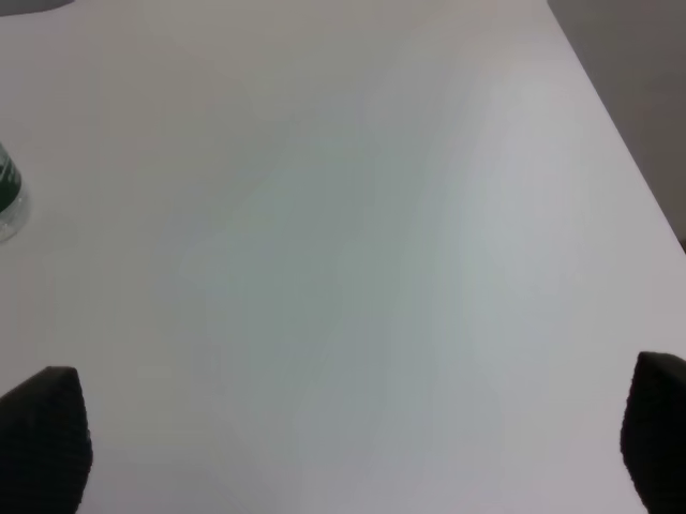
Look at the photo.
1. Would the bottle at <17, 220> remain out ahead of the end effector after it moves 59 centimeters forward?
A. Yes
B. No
B.
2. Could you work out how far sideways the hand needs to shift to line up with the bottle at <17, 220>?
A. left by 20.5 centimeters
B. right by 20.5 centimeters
A.
